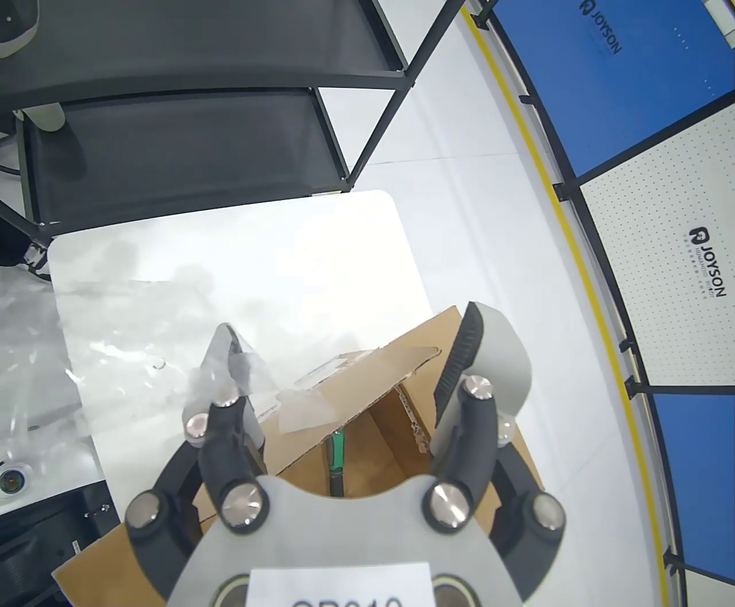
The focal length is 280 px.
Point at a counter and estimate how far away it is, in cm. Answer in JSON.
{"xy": [241, 252], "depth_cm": 47.3}
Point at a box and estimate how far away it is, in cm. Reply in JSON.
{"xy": [368, 390], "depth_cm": 23.2}
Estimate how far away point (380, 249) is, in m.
0.56
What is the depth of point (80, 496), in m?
0.64
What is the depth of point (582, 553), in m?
1.43
